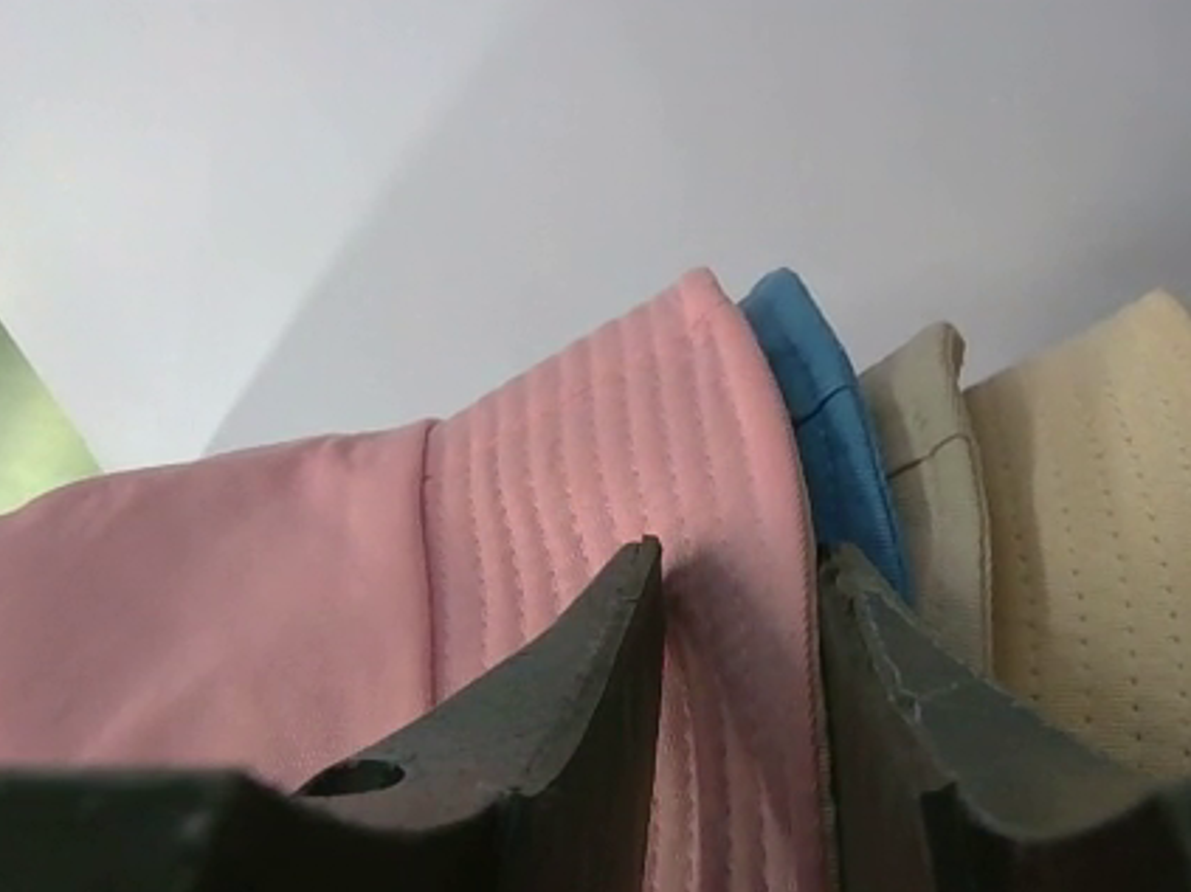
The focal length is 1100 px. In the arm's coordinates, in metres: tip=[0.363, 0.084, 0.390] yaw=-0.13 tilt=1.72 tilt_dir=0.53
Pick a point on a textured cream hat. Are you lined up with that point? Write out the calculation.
Textured cream hat: at (1155, 620)
Where the gripper would land if it went straight down: (749, 582)
Gap right in the picture ≈ 0.005 m
Gap up in the picture ≈ 0.005 m, ignoring height (the point only appears below the landing spot because of the viewpoint)
Picture right, in the arm's axes = (cos(yaw), sin(yaw)) = (cos(-0.13), sin(-0.13)) = (0.992, -0.130)
Picture up, in the arm's axes = (-sin(yaw), cos(yaw)) = (0.130, 0.992)
Move = gap right · picture right + gap up · picture up = 0.005 · (0.992, -0.130) + 0.005 · (0.130, 0.992) = (0.006, 0.004) m
Goal = tip + move = (0.363, 0.084) + (0.006, 0.004) = (0.369, 0.088) m
Length of the move = √(0.006² + 0.004²) = 0.007 m
Lined up (within 0.02 m)? 0.007 < 0.02, so yes
